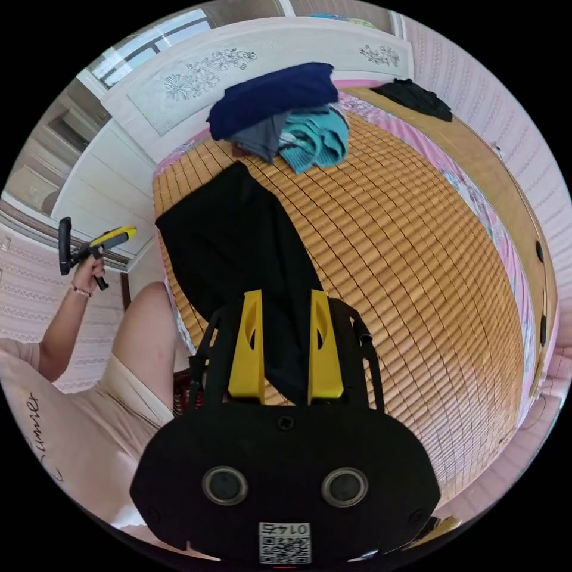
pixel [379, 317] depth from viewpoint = 28 centimeters
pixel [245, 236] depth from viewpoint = 34 centimeters
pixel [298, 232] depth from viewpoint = 33 centimeters
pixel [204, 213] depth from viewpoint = 37 centimeters
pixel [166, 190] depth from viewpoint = 44 centimeters
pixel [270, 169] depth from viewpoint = 37 centimeters
